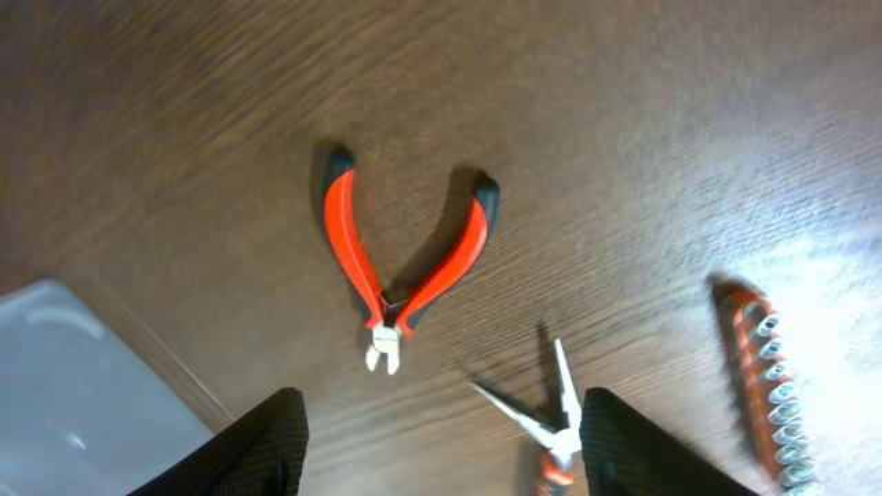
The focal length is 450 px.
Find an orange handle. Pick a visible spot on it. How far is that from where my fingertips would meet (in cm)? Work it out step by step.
Where the fingertips would meet: at (435, 410), depth: about 9.5 cm
Orange handle: at (458, 263), depth: about 19.3 cm
Forward = object depth - fingertip depth = 19.3 - 9.5 = 9.8 cm
Right of the fingertips: about 0.9 cm
Down from the fingertips: about -2.7 cm
Total distance = sqrt(forward^2 + right^2 + down^2) = sqrt(9.8^2 + 0.9^2 + (-2.7)^2) = 10.2 cm
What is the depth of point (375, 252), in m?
0.208
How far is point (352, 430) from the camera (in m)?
0.252
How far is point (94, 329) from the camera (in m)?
0.237
